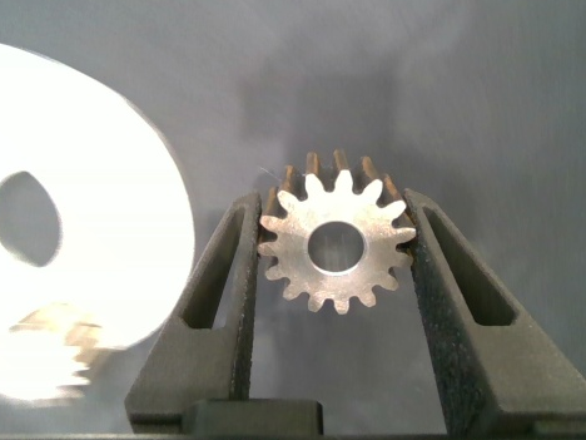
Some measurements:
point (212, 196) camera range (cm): 17.1
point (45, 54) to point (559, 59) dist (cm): 19.3
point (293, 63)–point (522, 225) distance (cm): 11.1
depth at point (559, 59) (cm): 14.5
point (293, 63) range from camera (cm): 15.3
